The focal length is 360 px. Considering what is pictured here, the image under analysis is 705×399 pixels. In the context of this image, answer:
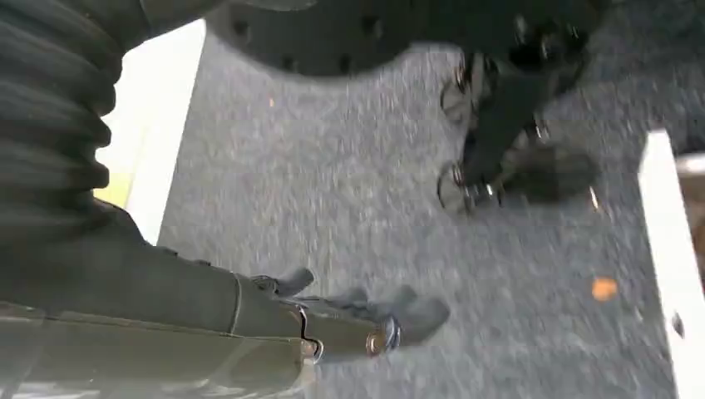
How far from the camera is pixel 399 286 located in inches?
28.47

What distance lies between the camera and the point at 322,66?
0.213 metres
